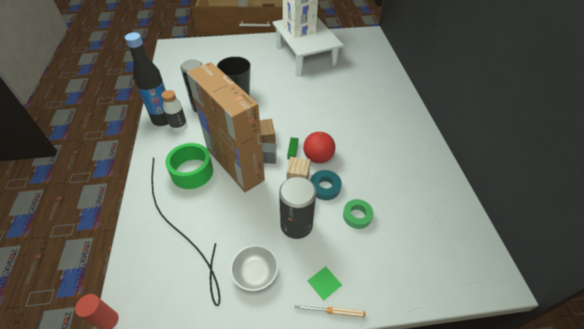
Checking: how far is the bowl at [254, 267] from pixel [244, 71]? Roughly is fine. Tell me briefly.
Around 52 centimetres.
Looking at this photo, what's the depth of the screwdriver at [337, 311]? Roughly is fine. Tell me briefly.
It's about 58 centimetres away.
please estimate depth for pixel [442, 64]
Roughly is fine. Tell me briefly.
I'd estimate 84 centimetres.
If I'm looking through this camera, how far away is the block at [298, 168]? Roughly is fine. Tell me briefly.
Around 74 centimetres.
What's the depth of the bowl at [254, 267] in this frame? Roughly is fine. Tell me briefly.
Its depth is about 64 centimetres.
